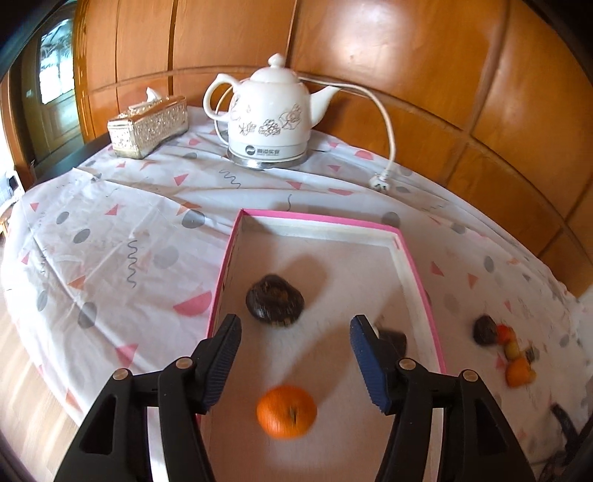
width across the dark brown fruit at x=272, y=301 (cm): 4
estimated depth of the dark brown fruit at x=272, y=301 (cm): 17
the orange at x=287, y=410 distance from viewpoint (cm): 11
